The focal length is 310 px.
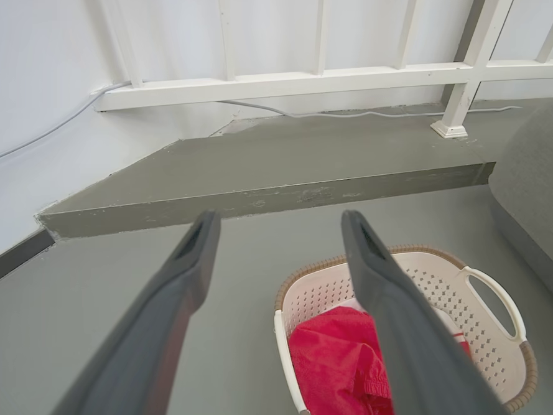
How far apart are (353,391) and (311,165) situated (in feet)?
1.542

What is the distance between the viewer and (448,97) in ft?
2.985

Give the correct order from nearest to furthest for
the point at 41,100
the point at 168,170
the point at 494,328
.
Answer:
the point at 494,328
the point at 41,100
the point at 168,170

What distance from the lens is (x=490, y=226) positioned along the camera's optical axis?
2.171 ft

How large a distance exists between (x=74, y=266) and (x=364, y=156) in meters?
0.680

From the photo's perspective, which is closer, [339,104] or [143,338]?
[143,338]

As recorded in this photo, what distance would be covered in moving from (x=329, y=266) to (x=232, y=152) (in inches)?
17.10

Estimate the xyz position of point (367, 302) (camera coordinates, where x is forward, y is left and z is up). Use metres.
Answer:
(0.083, -0.025, -0.026)

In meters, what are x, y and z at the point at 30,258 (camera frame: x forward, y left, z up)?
(0.602, 0.510, -0.106)

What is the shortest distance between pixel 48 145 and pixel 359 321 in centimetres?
62.0

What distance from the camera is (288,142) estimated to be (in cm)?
78.6

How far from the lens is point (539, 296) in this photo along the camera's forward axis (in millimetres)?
531

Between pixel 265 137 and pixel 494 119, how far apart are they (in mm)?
680

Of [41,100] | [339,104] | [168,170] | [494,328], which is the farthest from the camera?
[339,104]

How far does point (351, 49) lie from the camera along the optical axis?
2.811ft

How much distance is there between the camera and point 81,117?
57.3 centimetres

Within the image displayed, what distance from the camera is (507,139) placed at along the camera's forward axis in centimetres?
79.9

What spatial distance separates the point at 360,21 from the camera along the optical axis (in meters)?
0.809

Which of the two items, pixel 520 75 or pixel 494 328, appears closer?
pixel 494 328

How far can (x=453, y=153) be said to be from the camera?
2.458 ft

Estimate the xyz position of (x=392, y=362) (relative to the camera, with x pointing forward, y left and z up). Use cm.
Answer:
(7.0, -2.7, -3.6)

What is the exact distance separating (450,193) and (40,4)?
0.896m

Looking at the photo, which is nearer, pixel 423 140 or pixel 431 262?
pixel 431 262
